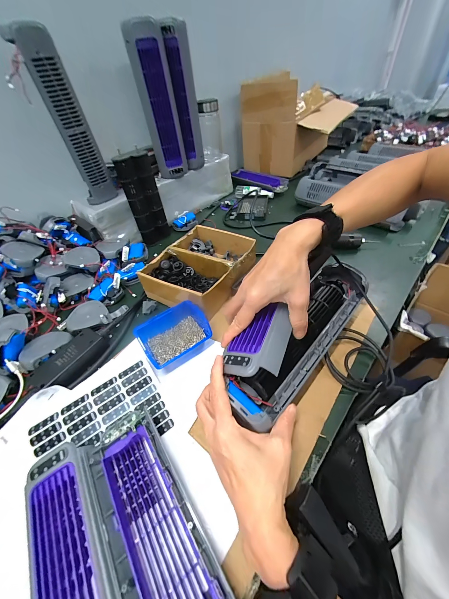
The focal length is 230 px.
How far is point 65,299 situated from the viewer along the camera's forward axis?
1.631 feet

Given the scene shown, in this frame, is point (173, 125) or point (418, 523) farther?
point (173, 125)

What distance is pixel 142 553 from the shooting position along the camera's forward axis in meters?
0.23

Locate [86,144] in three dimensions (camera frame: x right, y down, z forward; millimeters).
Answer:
(-312, -350, 528)

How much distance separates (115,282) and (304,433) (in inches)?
18.07

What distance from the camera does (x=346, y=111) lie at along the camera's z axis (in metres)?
0.94

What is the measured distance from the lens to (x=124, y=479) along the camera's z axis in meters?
0.28

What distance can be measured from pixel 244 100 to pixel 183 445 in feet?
3.52

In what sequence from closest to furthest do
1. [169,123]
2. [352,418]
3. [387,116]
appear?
1. [352,418]
2. [169,123]
3. [387,116]

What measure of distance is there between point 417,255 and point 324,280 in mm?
282

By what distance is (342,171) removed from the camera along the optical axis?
2.484 ft

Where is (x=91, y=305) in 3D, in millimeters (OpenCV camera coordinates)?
(-272, 13, 479)

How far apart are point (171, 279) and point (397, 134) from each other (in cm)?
119.2

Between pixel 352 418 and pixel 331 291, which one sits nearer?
pixel 352 418

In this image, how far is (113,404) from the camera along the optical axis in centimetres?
33.9

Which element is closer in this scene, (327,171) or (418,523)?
(418,523)

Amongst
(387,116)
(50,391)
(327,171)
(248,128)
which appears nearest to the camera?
(50,391)

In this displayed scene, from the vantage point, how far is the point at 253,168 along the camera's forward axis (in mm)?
1061

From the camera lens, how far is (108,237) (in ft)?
2.05

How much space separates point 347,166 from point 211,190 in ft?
1.49

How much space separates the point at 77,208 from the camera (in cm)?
62.6

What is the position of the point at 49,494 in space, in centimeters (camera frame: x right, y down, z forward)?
(-19.5, 21.8, 26.1)

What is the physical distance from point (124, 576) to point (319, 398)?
27.7 cm
